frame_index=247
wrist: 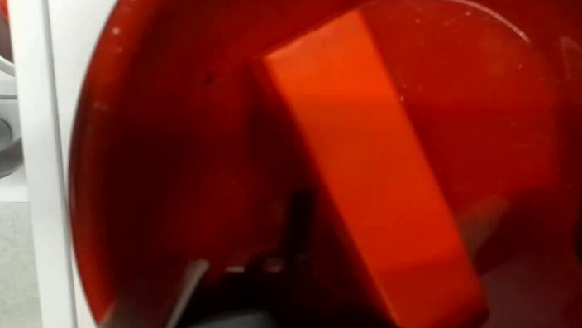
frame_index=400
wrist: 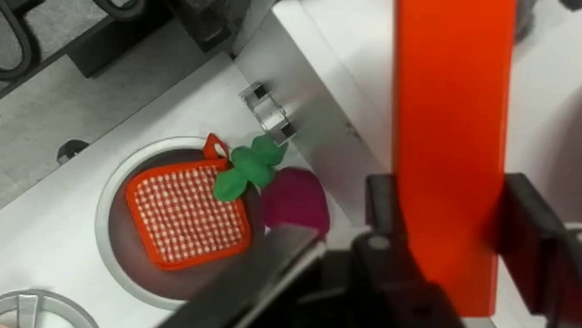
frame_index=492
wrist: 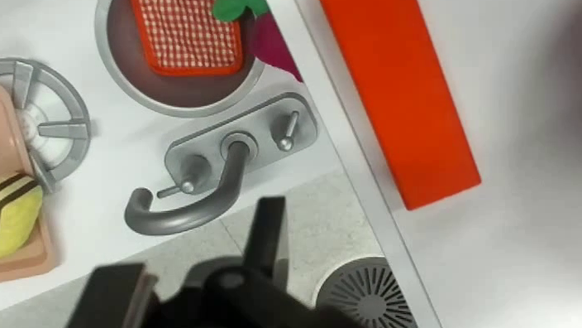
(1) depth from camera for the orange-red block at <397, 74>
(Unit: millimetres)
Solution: 206
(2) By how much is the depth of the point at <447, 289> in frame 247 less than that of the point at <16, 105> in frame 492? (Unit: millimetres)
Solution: 454
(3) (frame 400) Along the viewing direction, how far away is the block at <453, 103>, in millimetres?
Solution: 149
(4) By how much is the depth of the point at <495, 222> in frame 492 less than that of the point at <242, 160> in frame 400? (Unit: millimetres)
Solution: 334
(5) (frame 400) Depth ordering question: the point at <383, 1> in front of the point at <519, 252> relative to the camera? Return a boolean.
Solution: false
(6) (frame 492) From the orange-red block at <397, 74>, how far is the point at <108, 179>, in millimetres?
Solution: 503
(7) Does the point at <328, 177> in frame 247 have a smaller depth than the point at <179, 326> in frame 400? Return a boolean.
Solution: false
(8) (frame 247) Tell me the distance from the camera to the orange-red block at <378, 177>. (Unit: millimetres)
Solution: 147
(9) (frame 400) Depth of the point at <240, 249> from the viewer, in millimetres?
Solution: 614
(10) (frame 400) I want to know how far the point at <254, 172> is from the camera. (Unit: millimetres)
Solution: 565
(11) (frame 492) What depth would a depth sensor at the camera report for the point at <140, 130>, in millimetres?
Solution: 633
